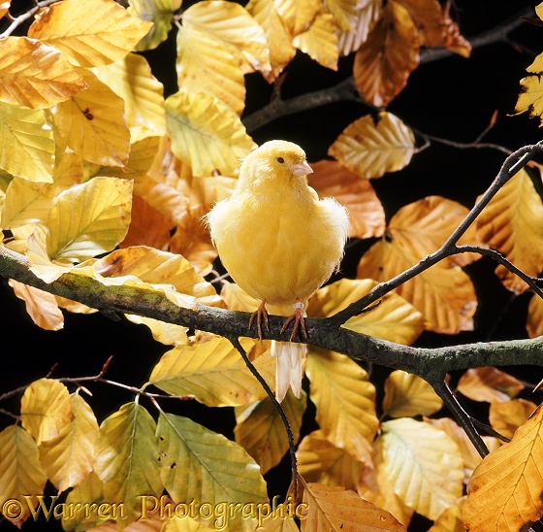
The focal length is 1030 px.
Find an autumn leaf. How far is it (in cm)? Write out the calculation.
Position in the image: (374, 146)
Edge pixels: (328, 153), (414, 139)
Size in pixels = √((414 − 328)² + (153 − 139)²) = 87 px
Actual size ≈ 4.7 cm
Depth = focal length × actual size ÷ size in pixels = 1030 × 4.7 ÷ 87 = 55.6 cm
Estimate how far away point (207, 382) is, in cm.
45.7
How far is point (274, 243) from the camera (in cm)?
46.1
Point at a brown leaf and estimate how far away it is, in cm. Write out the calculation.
Position in the image: (350, 197)
Edge pixels: (317, 162), (383, 232)
Size in pixels = √((383 − 317)² + (232 − 162)²) = 96 px
Actual size ≈ 5.0 cm
Depth = focal length × actual size ÷ size in pixels = 1030 × 5.0 ÷ 96 = 53.6 cm
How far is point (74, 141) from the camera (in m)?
0.435
